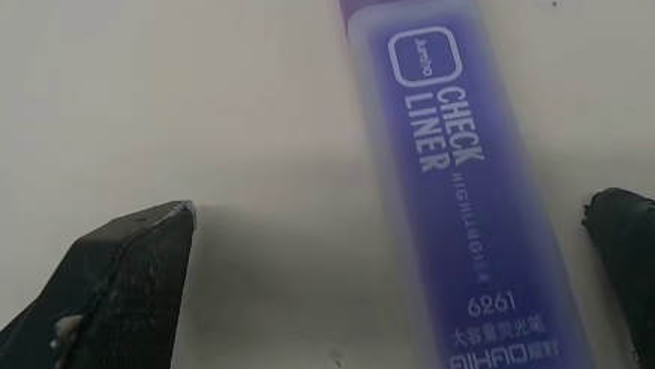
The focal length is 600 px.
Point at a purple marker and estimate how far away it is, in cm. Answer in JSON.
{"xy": [502, 342], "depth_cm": 8.7}
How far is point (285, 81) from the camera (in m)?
0.130
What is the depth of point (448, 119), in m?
0.100
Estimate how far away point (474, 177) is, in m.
0.096
